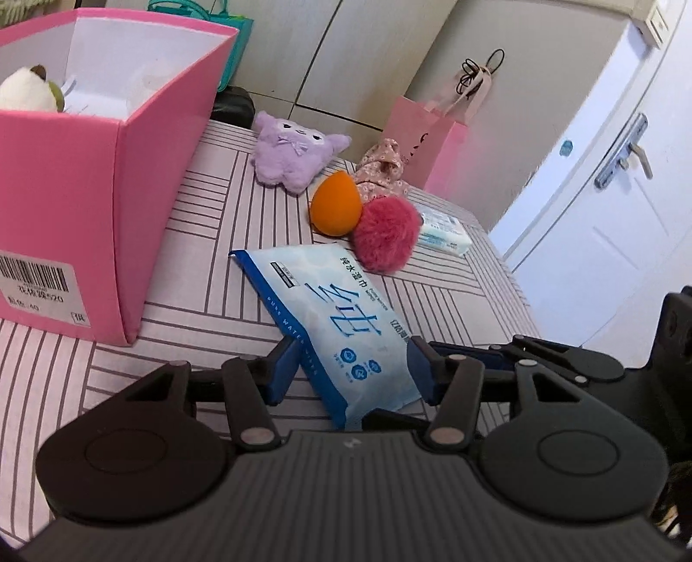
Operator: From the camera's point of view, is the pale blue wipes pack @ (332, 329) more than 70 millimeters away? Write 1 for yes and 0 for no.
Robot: 1
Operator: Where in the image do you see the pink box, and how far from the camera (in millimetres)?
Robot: (86, 181), 62 millimeters
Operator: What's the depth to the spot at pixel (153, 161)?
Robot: 98 millimeters
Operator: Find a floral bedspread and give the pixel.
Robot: The camera can't see the floral bedspread from here.
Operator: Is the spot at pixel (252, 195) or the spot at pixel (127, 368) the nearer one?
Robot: The spot at pixel (127, 368)
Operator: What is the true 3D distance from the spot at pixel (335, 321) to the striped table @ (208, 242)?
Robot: 98 millimeters
